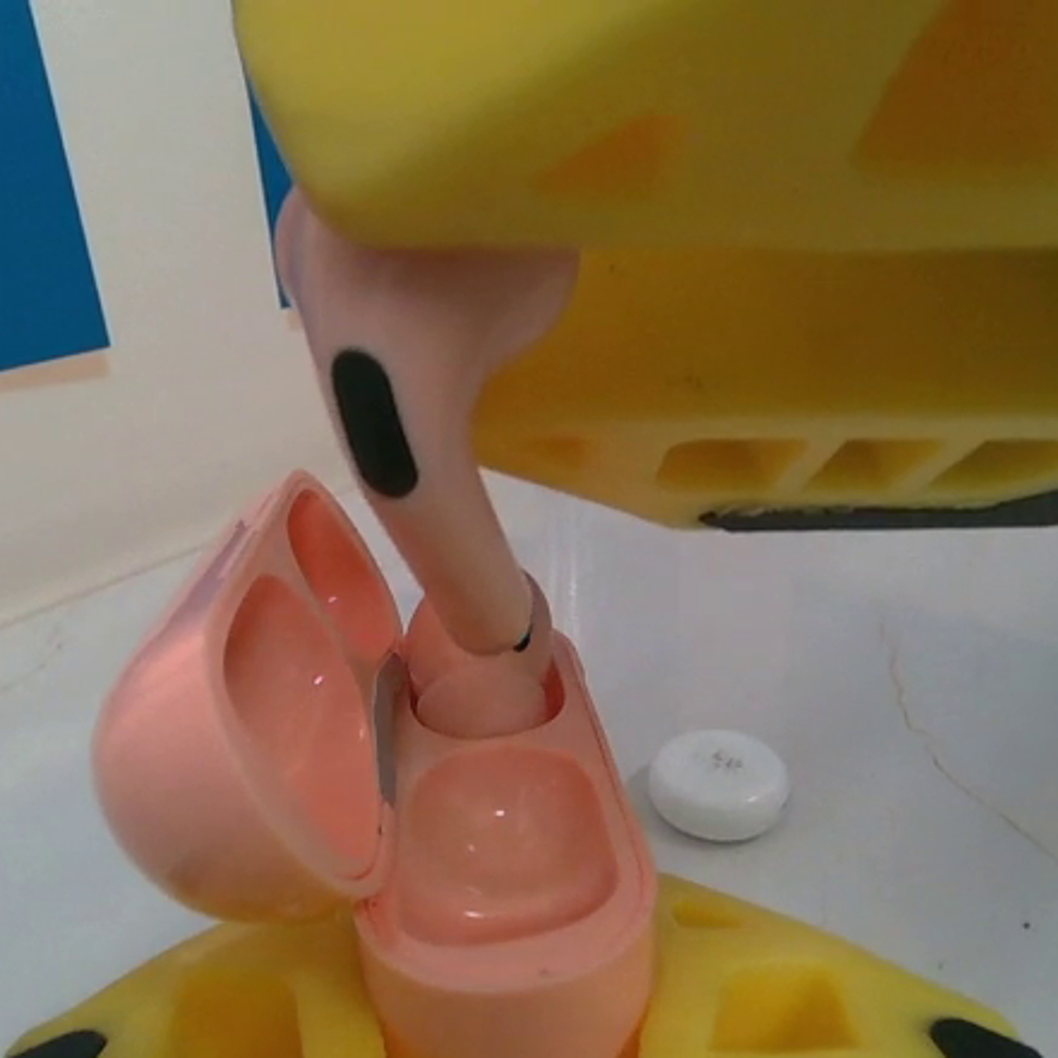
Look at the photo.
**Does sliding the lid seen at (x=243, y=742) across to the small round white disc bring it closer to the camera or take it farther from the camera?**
Farther

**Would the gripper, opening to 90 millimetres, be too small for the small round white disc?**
No

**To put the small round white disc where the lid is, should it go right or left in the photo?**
Left

